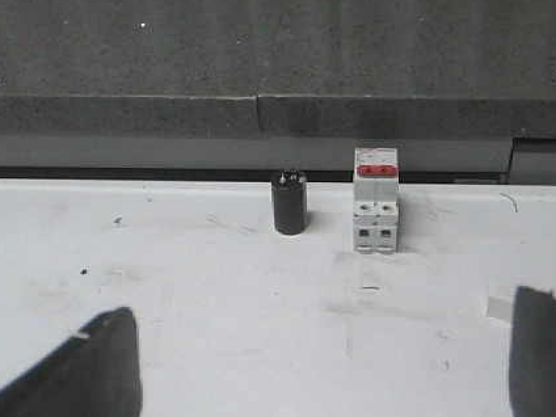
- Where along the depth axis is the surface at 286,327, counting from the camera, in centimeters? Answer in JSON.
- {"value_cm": 47.8}
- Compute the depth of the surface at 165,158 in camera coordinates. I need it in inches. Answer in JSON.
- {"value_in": 24.4}
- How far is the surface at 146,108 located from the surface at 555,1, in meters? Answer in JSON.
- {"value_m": 0.436}
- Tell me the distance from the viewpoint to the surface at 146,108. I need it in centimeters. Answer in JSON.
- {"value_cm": 57.2}
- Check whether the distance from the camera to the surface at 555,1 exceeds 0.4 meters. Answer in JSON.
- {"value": true}
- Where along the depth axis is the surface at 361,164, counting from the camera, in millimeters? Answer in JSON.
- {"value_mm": 504}
